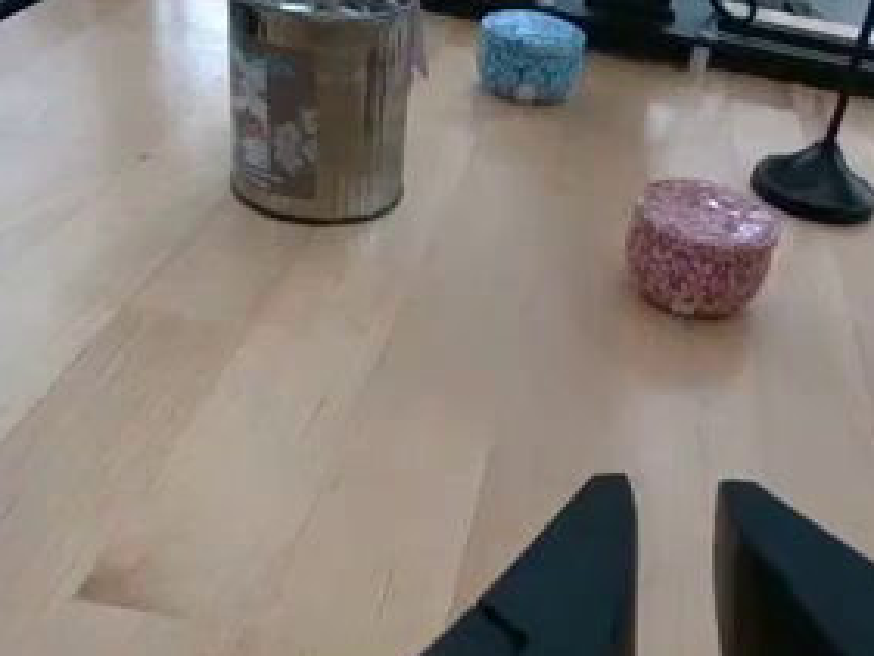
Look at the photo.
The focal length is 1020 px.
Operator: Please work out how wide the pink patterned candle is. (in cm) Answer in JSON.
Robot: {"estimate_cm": 5.9}
